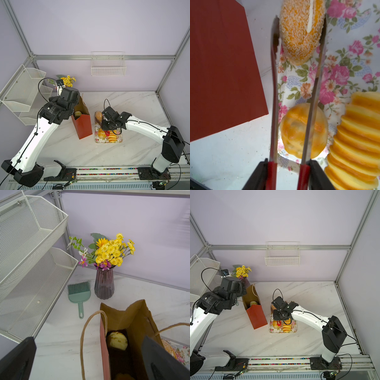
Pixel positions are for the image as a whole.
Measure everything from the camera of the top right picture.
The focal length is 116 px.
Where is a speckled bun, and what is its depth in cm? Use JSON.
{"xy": [301, 32], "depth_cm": 15.1}
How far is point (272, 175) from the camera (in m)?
0.08
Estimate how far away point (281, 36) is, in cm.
16.6
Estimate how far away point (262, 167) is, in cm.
7.9
